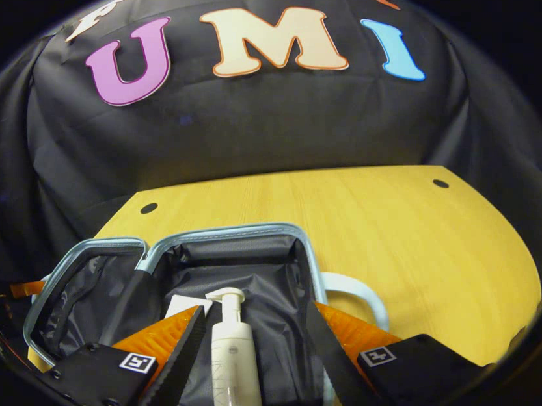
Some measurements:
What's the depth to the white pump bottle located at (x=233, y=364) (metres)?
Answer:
0.144 metres from the camera.
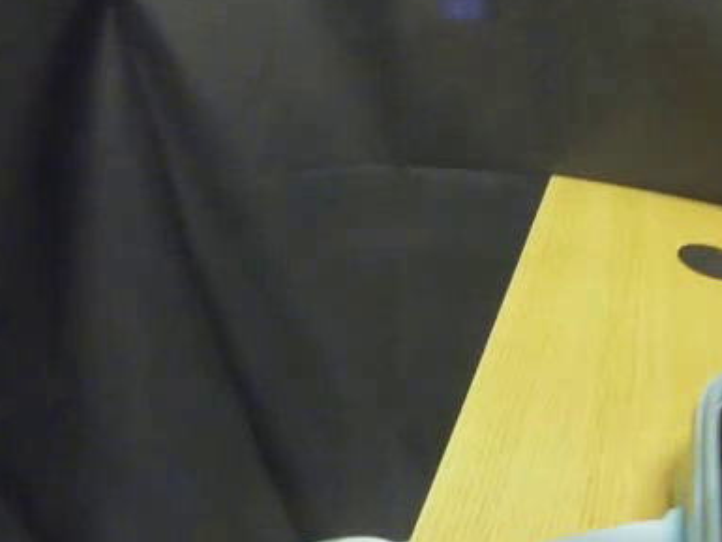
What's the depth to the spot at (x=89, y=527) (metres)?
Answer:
0.569 metres from the camera.
